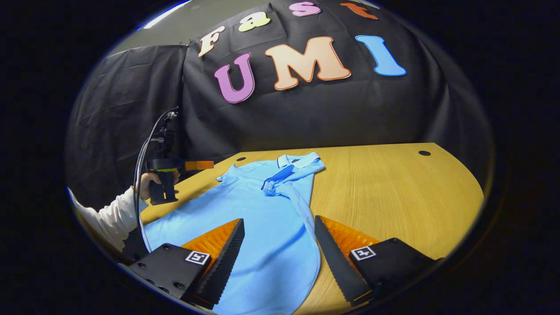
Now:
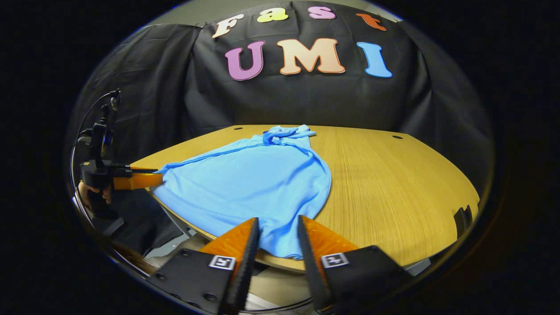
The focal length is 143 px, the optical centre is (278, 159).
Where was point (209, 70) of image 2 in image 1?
[202, 94]
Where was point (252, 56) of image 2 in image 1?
[241, 73]
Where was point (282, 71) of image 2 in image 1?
[276, 86]
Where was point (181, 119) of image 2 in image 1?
[185, 150]
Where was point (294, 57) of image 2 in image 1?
[287, 67]
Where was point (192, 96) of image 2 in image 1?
[193, 124]
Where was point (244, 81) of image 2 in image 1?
[239, 103]
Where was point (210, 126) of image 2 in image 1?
[216, 155]
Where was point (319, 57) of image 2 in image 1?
[317, 61]
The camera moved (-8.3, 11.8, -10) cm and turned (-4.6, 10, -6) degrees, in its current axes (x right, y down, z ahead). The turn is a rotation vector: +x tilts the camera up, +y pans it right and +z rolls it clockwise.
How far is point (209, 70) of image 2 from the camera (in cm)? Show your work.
Same point in image 1: (202, 94)
Lens distortion: too large to triangulate
Depth by eye ≈ 74.9 cm
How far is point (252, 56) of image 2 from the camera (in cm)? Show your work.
Same point in image 1: (241, 73)
Lens distortion: too large to triangulate
Depth by eye ≈ 65.4 cm
